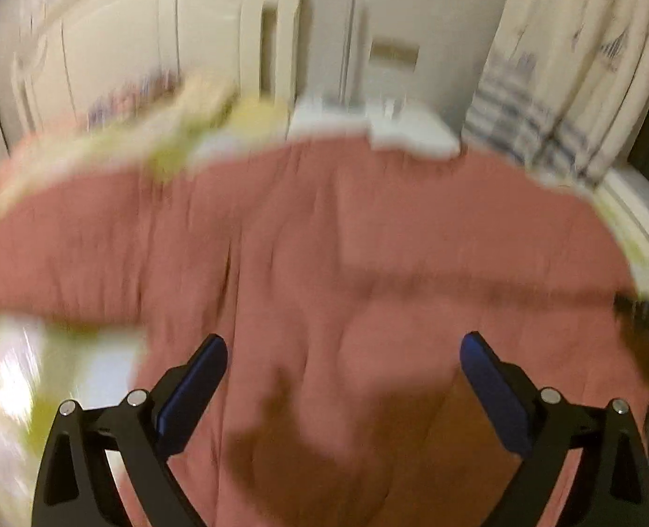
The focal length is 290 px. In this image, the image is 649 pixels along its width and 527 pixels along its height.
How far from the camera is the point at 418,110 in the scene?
3.059 feet

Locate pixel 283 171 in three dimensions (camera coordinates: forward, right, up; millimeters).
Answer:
(275, -42, 90)

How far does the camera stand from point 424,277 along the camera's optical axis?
0.205 meters

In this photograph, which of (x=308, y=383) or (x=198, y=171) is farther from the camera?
(x=198, y=171)

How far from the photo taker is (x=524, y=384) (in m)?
0.067

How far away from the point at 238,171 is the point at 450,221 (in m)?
0.210

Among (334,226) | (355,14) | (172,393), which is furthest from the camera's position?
(355,14)

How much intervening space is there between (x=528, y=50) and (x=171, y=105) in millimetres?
1057

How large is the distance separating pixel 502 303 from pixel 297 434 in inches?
6.78

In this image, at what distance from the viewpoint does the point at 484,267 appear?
0.216 m

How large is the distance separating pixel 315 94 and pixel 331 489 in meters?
1.130

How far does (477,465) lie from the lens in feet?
0.378

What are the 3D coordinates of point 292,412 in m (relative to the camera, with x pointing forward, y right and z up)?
(0.137, -0.018, -0.078)

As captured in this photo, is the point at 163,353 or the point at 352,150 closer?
the point at 163,353

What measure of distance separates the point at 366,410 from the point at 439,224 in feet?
0.584

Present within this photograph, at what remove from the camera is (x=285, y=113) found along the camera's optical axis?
0.825 metres

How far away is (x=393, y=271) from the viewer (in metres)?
0.207

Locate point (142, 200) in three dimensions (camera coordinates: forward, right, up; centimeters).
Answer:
(21.5, -16.2, 5.4)

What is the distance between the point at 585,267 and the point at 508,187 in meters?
0.143

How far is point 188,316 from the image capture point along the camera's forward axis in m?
0.164

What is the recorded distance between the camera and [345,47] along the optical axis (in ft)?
2.679

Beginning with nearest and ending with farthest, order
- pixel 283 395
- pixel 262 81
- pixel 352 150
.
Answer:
pixel 283 395
pixel 352 150
pixel 262 81

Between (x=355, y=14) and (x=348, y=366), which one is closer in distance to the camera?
(x=348, y=366)
